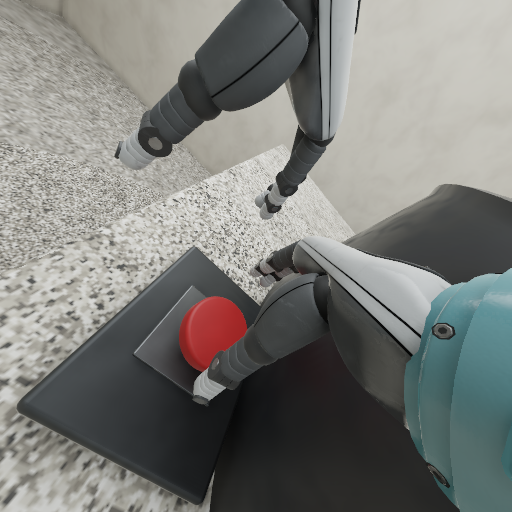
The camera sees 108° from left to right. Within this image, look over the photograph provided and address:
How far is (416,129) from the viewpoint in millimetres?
1124

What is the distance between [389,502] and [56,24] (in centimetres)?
262.9

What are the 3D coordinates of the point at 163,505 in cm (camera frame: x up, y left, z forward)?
(-20.5, 7.6, 15.2)

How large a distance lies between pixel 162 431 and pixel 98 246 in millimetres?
193

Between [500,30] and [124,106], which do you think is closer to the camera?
[500,30]

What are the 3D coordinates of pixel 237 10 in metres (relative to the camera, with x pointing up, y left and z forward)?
(0.091, 0.007, 0.068)

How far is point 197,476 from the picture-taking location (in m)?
0.155

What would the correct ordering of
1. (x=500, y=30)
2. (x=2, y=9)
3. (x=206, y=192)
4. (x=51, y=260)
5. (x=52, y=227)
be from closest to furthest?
1. (x=51, y=260)
2. (x=206, y=192)
3. (x=52, y=227)
4. (x=500, y=30)
5. (x=2, y=9)

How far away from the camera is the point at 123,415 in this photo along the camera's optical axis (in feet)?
0.470

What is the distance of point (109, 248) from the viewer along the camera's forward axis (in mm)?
213

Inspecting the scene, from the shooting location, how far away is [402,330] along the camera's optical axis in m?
0.049

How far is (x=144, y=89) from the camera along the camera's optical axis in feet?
4.903

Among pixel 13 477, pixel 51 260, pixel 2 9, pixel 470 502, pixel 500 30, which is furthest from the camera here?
pixel 2 9

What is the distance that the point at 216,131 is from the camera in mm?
1497

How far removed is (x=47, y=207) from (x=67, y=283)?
0.982 metres

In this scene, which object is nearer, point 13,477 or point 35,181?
point 13,477

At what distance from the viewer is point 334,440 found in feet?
0.406

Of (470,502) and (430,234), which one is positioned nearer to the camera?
(470,502)

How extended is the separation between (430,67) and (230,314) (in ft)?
5.338

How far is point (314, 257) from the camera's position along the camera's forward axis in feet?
0.333

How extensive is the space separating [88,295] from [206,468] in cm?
19.2

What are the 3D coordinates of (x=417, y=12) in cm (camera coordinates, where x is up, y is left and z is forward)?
(118.6, -78.7, 89.9)

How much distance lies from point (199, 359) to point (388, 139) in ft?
5.279
